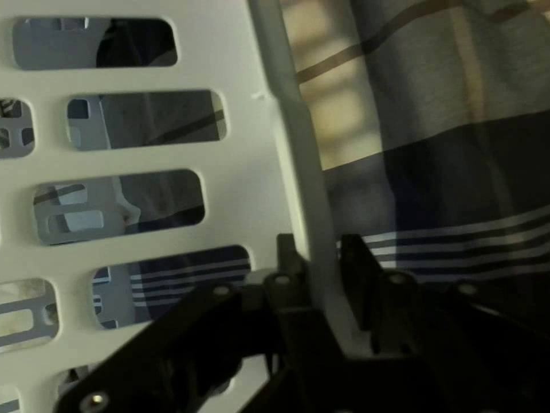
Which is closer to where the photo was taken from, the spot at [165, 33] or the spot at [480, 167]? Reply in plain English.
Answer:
Going with the spot at [480, 167].
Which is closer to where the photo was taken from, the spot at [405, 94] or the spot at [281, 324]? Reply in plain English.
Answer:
Going with the spot at [281, 324].
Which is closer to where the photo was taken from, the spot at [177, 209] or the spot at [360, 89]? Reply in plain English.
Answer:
Going with the spot at [360, 89].
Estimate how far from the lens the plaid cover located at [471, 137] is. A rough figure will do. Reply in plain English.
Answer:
I'd estimate 31 centimetres.
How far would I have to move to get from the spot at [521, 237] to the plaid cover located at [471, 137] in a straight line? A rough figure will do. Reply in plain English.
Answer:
It comes to 8 centimetres.
